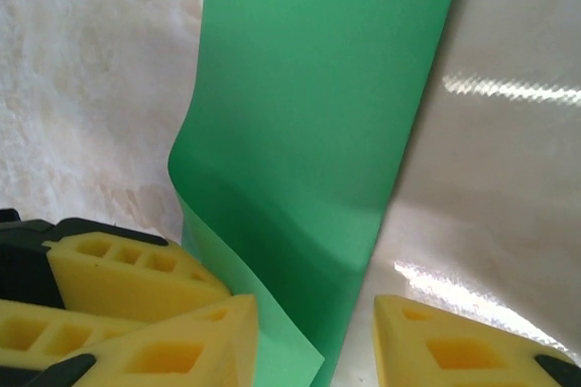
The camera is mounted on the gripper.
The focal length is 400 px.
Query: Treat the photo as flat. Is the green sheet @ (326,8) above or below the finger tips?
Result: above
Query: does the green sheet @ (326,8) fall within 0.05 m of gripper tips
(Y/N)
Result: N
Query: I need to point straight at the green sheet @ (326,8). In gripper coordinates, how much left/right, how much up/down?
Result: 0.003 m to the right, then 0.063 m up
